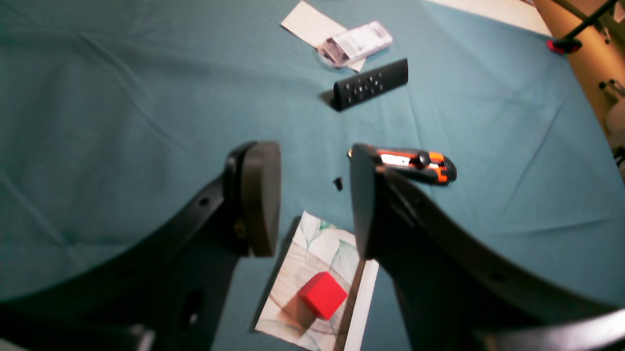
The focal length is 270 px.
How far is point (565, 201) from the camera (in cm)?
45.9
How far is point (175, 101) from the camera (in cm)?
30.0
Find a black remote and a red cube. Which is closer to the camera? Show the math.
Black remote: pixel (365, 86), depth ≈ 38.2 cm
Red cube: pixel (322, 294), depth ≈ 24.2 cm
Depths: 24.2 < 38.2
Answer: red cube
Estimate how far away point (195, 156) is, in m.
0.284
